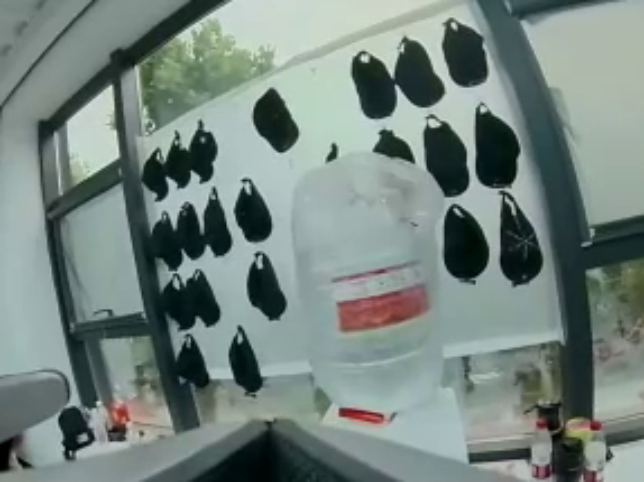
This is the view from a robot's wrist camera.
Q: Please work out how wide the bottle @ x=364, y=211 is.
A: 259 millimetres
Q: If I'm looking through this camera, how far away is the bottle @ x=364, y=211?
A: 554 millimetres
